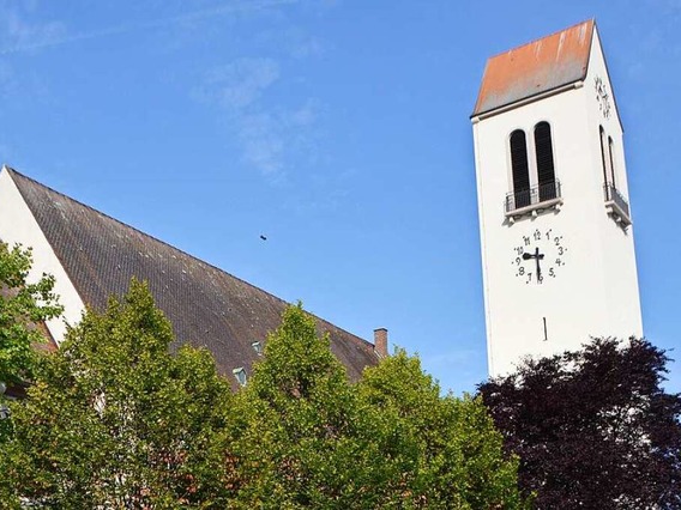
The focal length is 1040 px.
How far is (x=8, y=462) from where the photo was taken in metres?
16.8

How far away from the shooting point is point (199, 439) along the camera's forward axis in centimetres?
1702

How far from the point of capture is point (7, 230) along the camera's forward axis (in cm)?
2983

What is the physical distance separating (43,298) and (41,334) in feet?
2.89

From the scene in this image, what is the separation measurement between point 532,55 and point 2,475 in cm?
3294

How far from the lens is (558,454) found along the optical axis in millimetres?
28277

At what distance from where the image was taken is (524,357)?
3906 cm

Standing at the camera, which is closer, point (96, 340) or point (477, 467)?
point (96, 340)

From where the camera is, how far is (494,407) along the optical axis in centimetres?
3049

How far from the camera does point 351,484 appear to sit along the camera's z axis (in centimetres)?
1741

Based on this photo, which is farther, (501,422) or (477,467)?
(501,422)

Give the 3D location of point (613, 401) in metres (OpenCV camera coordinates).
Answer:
(7.74, 4.17, 29.61)

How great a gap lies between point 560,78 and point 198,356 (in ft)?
92.1

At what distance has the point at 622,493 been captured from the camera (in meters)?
27.4

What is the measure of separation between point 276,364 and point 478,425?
6775 mm

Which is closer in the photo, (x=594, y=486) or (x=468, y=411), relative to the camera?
(x=468, y=411)

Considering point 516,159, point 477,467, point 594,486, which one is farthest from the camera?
point 516,159

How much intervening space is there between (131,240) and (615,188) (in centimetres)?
1949

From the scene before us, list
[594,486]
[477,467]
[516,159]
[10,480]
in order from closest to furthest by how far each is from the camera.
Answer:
[10,480]
[477,467]
[594,486]
[516,159]

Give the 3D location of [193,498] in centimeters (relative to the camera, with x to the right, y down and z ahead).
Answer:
(-237, 394, 1683)

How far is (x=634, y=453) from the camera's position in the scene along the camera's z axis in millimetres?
28224

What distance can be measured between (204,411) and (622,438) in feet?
51.2

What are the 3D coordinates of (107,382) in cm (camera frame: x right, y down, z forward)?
(-383, 210, 1711)
